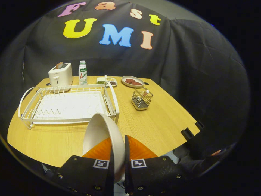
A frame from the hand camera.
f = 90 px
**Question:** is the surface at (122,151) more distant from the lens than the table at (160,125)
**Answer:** No

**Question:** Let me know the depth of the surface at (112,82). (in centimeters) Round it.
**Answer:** 65

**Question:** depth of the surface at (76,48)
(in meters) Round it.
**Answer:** 0.60

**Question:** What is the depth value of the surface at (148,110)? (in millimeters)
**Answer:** 428

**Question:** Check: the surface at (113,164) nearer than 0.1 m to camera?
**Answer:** Yes

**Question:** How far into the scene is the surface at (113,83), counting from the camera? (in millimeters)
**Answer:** 638

